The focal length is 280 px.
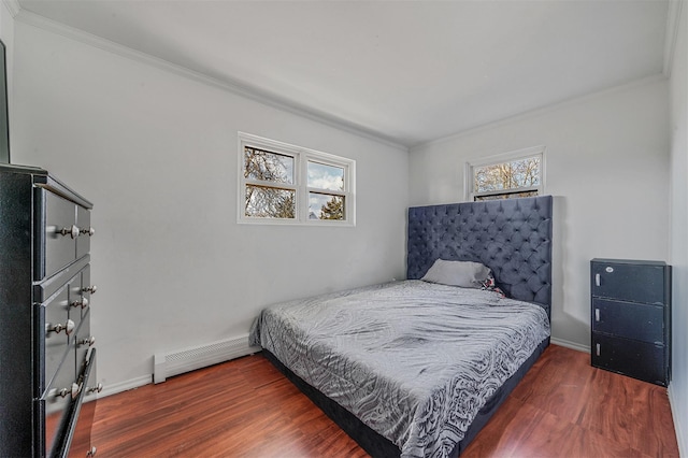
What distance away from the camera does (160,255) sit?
2.11m

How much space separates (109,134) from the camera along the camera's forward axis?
1932 mm

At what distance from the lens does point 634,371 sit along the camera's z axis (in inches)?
83.6

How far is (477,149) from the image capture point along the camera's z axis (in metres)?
3.38

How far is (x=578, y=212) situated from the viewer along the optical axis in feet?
8.73

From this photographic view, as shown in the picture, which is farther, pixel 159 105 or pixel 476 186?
pixel 476 186

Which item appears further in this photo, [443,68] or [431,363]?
[443,68]

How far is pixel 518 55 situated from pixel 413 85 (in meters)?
0.78

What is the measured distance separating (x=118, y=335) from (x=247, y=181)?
60.6 inches

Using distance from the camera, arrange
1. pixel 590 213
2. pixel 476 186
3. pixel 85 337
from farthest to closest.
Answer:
1. pixel 476 186
2. pixel 590 213
3. pixel 85 337

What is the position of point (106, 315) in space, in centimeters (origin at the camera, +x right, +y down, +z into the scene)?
(-164, 60, 191)

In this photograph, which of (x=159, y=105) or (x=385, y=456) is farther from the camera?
(x=159, y=105)

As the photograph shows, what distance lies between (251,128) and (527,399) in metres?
3.04

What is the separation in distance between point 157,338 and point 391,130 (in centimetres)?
320

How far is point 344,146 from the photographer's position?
335 cm

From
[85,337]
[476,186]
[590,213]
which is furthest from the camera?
[476,186]

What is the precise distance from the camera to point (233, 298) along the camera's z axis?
2.45 m

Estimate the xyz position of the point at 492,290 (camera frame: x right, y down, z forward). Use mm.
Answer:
(1574, 653, 2930)

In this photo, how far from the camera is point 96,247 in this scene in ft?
6.17

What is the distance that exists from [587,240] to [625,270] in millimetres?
487

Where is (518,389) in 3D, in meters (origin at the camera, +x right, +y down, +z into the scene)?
(1.25, 1.15, 1.98)

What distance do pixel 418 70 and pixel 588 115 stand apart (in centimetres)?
178

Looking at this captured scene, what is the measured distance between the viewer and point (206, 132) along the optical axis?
2.34 metres
